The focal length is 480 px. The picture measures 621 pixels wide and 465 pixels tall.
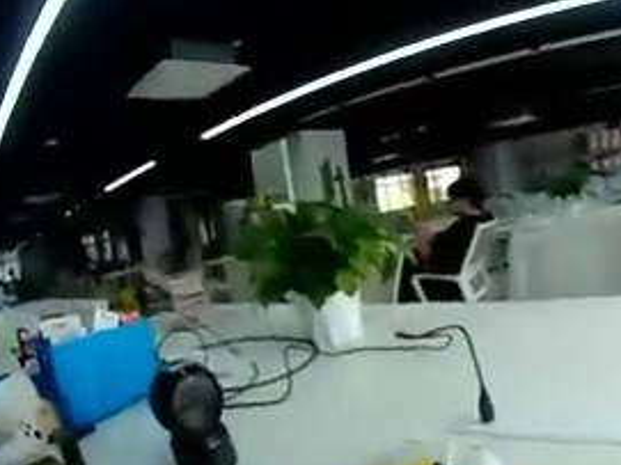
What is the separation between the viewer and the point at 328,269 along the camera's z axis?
973mm

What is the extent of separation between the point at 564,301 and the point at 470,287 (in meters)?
1.972

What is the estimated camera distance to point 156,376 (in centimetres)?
54.6

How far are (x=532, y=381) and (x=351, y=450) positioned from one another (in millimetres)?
270

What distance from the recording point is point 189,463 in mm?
527

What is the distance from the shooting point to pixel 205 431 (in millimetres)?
542

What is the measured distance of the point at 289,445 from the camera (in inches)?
22.90

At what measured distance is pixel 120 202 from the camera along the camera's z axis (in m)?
6.224

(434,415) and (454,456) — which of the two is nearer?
(454,456)

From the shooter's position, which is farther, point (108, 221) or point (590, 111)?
point (108, 221)

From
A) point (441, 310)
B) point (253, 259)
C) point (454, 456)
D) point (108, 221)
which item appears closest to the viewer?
point (454, 456)

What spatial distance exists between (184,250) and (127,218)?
3.206 ft

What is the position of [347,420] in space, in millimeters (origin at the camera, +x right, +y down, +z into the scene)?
(38, 251, 623)

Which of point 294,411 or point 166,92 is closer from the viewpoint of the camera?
point 294,411

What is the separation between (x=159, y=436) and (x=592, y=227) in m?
1.026

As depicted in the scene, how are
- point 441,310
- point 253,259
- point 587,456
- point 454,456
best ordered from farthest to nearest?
point 441,310 > point 253,259 > point 454,456 > point 587,456

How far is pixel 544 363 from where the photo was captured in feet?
2.108

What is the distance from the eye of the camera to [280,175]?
5.842 m

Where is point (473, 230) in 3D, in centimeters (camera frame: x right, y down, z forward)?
(97.3, -1.4, 280.2)

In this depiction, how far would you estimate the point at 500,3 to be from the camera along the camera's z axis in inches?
137.99

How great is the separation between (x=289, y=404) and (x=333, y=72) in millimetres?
4297

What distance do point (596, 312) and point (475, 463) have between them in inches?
21.29

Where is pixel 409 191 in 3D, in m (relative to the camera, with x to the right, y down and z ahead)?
(1.047, -0.441, 5.110)
